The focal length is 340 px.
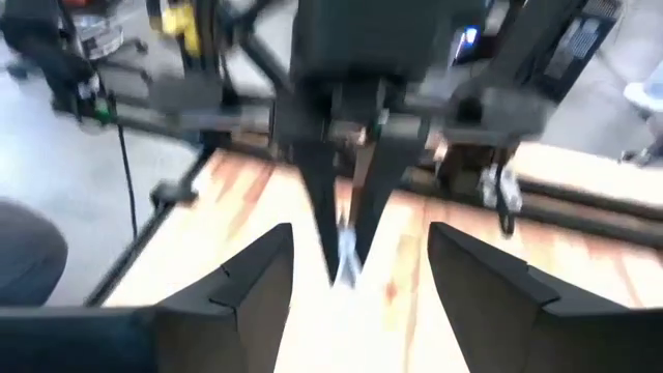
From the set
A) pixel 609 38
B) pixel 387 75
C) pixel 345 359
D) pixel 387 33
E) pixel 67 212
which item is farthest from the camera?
pixel 609 38

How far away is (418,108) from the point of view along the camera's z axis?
0.549ft

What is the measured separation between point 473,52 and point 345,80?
7.908 ft

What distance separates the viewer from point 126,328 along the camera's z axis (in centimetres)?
3.4

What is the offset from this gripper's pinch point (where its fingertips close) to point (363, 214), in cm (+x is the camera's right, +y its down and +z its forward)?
(0.5, -0.3, 5.6)

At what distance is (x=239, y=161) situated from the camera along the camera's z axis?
50.0 cm

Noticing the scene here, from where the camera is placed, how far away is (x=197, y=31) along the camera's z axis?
0.147 metres

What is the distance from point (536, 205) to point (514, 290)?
469 mm

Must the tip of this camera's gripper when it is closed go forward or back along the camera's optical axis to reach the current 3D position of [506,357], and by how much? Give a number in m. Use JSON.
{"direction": "back", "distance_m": 0.041}

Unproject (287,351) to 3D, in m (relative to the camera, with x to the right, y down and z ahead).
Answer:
(-0.042, 0.161, 0.323)

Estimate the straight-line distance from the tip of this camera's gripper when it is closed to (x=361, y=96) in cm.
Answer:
7.4

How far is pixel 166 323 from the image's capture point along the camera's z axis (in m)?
0.037

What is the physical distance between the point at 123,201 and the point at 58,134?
0.589 meters

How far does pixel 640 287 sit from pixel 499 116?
1.354ft

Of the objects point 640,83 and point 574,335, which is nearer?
point 574,335

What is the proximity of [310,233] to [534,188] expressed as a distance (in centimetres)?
33.0

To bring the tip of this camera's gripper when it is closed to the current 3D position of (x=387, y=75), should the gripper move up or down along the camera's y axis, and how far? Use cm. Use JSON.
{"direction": "up", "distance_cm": 6.6}

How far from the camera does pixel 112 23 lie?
7.315 ft

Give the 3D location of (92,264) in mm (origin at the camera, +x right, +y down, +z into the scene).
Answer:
(-809, 274, 1131)

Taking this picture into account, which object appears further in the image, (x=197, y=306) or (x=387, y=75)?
(x=387, y=75)

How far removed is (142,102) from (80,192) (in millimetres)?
1046

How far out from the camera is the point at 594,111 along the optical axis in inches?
79.45

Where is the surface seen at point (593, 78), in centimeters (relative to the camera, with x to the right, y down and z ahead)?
(182.3, -73.6, 231.3)

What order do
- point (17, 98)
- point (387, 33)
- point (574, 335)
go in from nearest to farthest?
point (574, 335), point (387, 33), point (17, 98)

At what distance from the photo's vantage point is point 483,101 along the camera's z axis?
15.8 centimetres

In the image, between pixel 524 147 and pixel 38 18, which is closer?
pixel 38 18

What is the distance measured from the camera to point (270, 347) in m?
0.080
